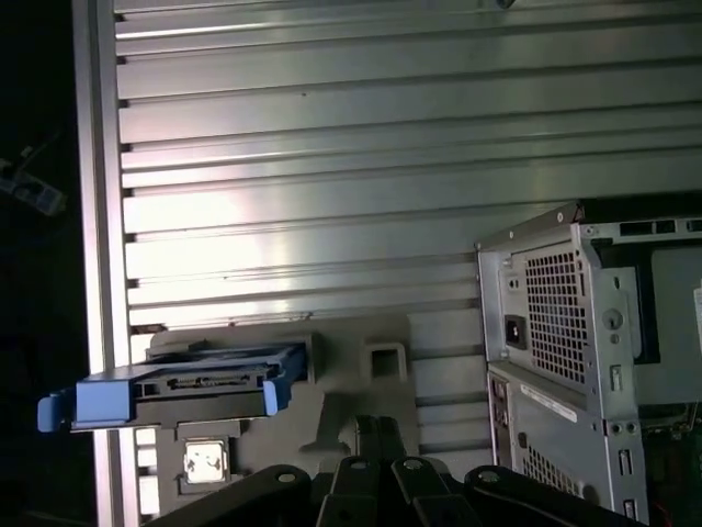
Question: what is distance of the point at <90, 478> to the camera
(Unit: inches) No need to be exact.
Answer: About 47 in.

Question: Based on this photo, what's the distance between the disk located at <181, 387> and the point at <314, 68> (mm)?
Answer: My estimate is 294 mm.

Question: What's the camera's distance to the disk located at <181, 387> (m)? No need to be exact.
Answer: The camera is 0.21 m from the disk located at <181, 387>.

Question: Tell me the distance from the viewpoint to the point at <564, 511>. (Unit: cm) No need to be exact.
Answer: Somewhere near 9 cm.

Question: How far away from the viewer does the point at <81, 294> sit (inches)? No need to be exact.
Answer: Approximately 47 in.

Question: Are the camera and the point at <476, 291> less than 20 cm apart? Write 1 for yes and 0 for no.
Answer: 0

